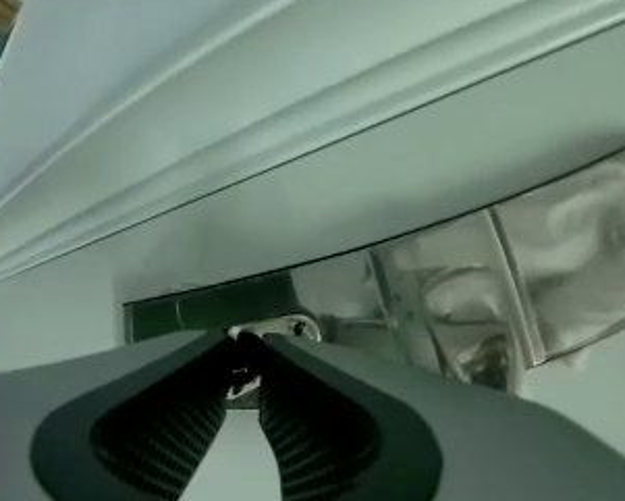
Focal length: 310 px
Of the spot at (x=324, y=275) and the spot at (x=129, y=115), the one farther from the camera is the spot at (x=129, y=115).
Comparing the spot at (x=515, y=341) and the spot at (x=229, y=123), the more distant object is the spot at (x=229, y=123).
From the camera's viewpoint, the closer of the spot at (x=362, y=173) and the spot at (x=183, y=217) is the spot at (x=362, y=173).
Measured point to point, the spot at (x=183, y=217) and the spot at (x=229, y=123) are 2.8 inches apart.
